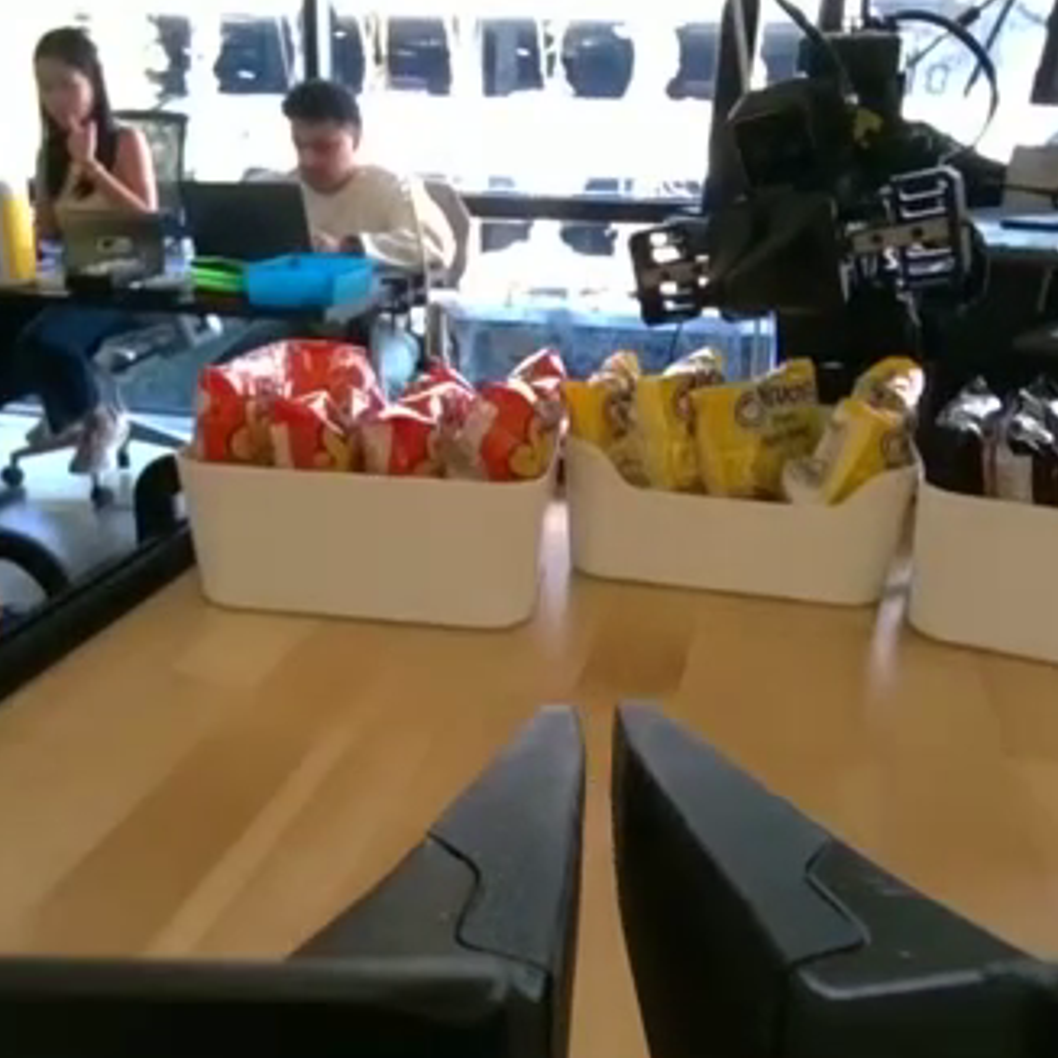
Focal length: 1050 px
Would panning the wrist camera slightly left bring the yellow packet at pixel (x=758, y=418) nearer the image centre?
no
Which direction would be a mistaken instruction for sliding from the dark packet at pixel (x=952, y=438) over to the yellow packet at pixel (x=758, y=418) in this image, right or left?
right
